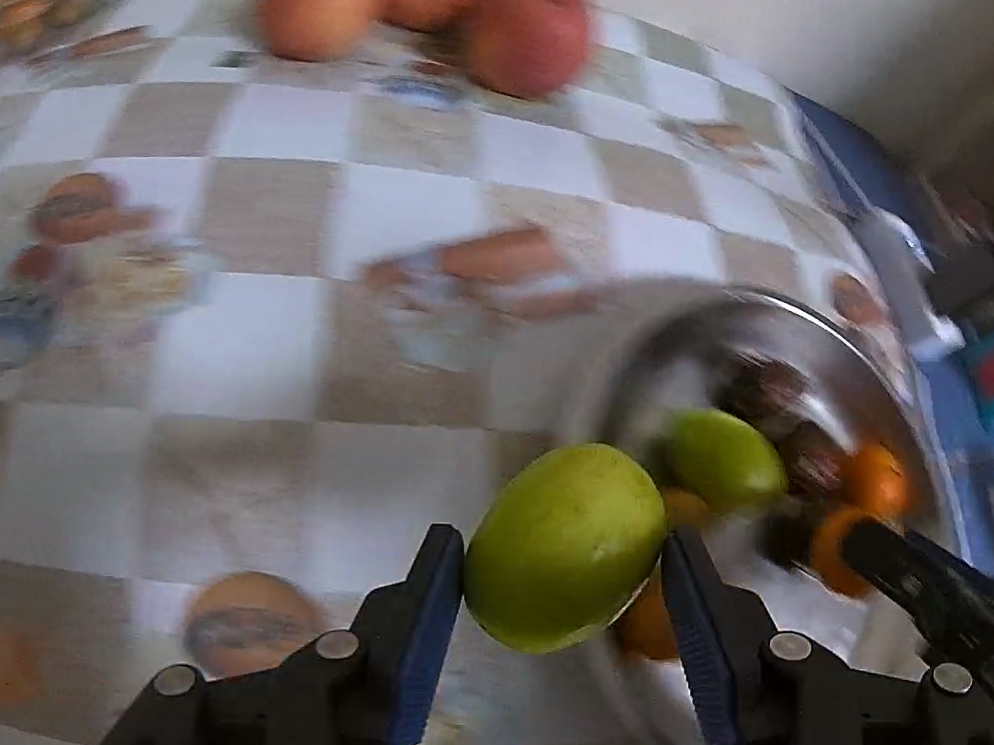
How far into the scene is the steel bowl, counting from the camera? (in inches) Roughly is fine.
10 inches
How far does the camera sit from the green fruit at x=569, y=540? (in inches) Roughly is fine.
4 inches
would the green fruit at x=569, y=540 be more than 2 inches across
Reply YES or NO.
NO
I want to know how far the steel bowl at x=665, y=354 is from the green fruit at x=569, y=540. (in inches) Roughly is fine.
6 inches
